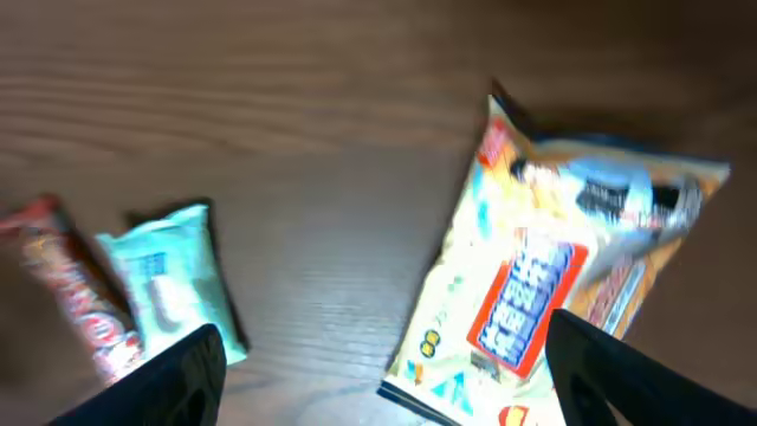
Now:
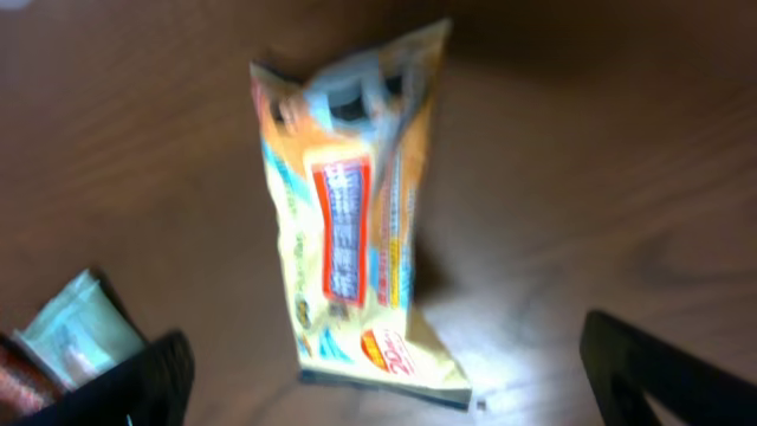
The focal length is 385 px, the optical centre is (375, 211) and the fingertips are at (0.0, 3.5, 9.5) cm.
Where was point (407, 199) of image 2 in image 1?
[631, 313]
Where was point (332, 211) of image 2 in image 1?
[512, 275]
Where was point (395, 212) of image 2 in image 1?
[612, 319]
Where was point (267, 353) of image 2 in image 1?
[354, 352]
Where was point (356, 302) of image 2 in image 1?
[515, 368]
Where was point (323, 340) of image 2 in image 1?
[449, 381]
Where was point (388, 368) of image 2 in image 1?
out of view
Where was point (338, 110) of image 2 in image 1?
[588, 195]
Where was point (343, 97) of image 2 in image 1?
[602, 188]
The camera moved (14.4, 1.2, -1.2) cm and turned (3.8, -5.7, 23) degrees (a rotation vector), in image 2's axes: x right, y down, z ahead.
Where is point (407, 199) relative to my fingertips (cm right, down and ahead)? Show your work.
In image 1: (631, 313)
Lens distortion: small
Without the rotation = (631, 313) rotated by (-3.8, 5.7, -23) degrees = (720, 222)
Disparity in x = 720 - 407 = 313 px
Pixels from centre = 720 - 375 = 345 px
Depth = (focal length · move right - pixels from centre · move ahead) / disparity = (385 · 14.4 - 345 · (-1.2)) / 313 = (5544 - (-414)) / 313 = 5958 / 313 = 19.0 cm
Right of the camera = (x - centre x) · depth / focal length = (407 - 375) · 19.0 / 385 = 1.6 cm
Down from the camera = (y - centre y) · depth / focal length = (199 - 211) · 19.0 / 385 = -0.6 cm
From the fingertips = (right, down, depth) - fingertips = (1.6, -0.6, 19.0) - (0.0, 3.5, 9.5) = (1.6, -4.1, 9.5) cm
Is that point where the fingertips would close? no
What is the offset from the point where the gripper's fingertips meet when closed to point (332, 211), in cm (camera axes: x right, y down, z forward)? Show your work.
In image 1: (512, 275)
Lens distortion: small
Without the rotation = (512, 275) rotated by (-3.8, 5.7, -23) degrees = (578, 234)
Disparity in x = 578 - 332 = 246 px
Pixels from centre = 578 - 375 = 203 px
Depth = (focal length · move right - pixels from centre · move ahead) / disparity = (385 · 14.4 - 203 · (-1.2)) / 246 = (5544 - (-243.6)) / 246 = 5787.6 / 246 = 23.5 cm
Right of the camera = (x - centre x) · depth / focal length = (332 - 375) · 23.5 / 385 = -2.6 cm
Down from the camera = (y - centre y) · depth / focal length = (211 - 211) · 23.5 / 385 = 0.0 cm
From the fingertips = (right, down, depth) - fingertips = (-2.6, 0.0, 23.5) - (0.0, 3.5, 9.5) = (-2.6, -3.5, 14.0) cm
Is that point where the fingertips would close? no
